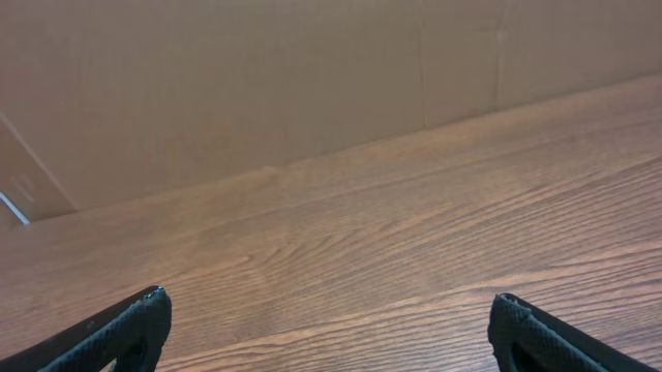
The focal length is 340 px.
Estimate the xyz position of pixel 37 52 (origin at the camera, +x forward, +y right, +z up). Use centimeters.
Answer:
(47.5, -42.2, 19.3)

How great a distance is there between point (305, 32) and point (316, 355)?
1.471 ft

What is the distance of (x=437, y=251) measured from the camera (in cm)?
34.8

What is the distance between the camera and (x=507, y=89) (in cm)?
61.8

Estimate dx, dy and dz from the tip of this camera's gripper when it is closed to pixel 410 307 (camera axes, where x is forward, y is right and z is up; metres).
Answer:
(0.199, 0.069, -0.072)

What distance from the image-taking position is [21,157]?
54.8cm

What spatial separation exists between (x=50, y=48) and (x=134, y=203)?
26.4cm

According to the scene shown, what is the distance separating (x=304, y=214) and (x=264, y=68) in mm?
248

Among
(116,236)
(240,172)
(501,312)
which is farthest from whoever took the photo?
(240,172)

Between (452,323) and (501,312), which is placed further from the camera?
(452,323)

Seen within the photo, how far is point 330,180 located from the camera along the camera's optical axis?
1.725ft

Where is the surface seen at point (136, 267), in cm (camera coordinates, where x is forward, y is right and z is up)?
(42.8, -25.3, -10.3)

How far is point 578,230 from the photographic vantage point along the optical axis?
332 mm

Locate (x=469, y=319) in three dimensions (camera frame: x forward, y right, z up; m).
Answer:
(0.272, 0.111, -0.108)

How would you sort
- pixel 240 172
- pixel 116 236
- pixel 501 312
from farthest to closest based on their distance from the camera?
pixel 240 172, pixel 116 236, pixel 501 312

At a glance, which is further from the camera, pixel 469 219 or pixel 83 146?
pixel 83 146

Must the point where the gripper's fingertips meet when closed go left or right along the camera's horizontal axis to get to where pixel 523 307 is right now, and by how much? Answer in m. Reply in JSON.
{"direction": "right", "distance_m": 0.047}

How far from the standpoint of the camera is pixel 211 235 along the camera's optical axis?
1.510ft

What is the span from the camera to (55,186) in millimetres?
582

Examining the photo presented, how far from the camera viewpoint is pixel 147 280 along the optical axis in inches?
15.74

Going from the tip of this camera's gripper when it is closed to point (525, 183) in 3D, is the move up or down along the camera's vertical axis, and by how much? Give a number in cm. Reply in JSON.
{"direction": "up", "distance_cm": 3.9}

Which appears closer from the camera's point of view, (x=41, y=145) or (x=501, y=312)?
(x=501, y=312)

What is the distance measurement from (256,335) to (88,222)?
0.449m

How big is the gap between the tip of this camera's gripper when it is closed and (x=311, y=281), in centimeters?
25.9

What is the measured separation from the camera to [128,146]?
1.849 feet

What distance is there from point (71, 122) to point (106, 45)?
0.143 meters

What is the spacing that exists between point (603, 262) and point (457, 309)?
139 millimetres
